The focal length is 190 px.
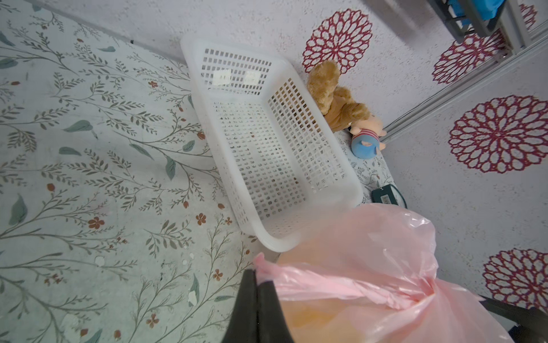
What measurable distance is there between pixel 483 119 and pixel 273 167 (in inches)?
27.06

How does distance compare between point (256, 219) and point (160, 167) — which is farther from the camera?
point (160, 167)

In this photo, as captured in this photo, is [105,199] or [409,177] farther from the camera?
[409,177]

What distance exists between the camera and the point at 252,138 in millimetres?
412

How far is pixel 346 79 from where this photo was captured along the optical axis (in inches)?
22.29

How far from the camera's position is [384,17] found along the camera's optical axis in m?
0.435

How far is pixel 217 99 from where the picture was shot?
40.6 centimetres

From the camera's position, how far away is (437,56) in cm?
54.4

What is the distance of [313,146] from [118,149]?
14.02 inches

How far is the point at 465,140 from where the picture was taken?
2.002ft

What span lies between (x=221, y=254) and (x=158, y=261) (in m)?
0.082

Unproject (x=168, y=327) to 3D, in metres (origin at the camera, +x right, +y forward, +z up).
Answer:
(-0.107, 0.223, -0.172)

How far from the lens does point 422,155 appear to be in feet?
2.315

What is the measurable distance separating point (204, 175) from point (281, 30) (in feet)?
1.137

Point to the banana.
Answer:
(314,316)

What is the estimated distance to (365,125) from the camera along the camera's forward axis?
2.019 feet

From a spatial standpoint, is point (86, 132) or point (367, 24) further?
point (367, 24)

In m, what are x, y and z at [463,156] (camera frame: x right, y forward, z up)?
(0.648, 0.609, 0.041)
